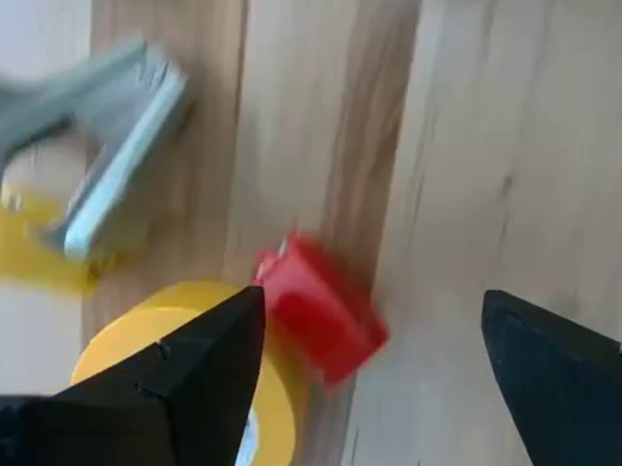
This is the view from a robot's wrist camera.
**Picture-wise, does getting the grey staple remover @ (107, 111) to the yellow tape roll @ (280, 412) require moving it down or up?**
down

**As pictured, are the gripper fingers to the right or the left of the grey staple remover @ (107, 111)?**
right

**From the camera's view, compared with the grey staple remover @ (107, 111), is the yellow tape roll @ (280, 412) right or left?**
right

